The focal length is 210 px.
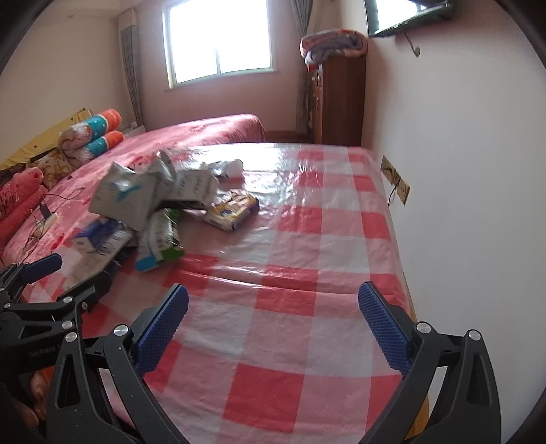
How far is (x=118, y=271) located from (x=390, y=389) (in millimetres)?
339

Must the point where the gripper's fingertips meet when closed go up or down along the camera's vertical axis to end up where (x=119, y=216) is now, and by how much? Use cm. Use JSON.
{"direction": "up", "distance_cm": 4.9}

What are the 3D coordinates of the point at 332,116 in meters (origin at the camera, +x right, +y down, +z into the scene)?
(0.411, -0.771, 1.324)

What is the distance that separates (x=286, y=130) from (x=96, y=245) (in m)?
2.564

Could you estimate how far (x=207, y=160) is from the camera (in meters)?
0.469

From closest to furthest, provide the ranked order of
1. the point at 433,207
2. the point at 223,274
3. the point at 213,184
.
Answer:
1. the point at 223,274
2. the point at 213,184
3. the point at 433,207

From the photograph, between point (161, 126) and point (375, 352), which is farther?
point (161, 126)

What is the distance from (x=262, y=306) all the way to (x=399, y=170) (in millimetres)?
936

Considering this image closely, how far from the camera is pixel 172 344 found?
0.159m

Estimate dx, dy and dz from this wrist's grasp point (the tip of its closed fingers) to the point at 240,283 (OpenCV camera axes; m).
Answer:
(-0.037, 0.025, 0.083)

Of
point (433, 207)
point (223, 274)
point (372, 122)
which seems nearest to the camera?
point (223, 274)

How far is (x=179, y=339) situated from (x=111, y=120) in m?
2.334

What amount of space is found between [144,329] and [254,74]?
2688 mm

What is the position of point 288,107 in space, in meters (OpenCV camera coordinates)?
(0.156, -1.410, 2.252)

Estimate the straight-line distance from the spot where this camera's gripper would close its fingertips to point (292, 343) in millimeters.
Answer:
74

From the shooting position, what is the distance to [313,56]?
1.023m

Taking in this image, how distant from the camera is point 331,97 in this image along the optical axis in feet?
4.033

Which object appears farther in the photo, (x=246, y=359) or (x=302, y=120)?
(x=302, y=120)

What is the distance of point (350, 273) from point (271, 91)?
2540 millimetres

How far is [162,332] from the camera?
76 mm

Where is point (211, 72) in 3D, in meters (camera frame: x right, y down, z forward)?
(-0.824, -1.954, 2.095)

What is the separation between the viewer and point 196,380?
0.134 meters

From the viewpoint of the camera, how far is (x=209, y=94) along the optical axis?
2.201m

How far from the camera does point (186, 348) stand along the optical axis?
157 millimetres

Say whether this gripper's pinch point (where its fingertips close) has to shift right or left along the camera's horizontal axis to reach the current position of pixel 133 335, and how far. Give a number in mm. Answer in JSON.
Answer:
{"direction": "left", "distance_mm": 57}

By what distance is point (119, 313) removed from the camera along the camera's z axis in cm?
17.9

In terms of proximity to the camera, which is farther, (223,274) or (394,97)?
(394,97)
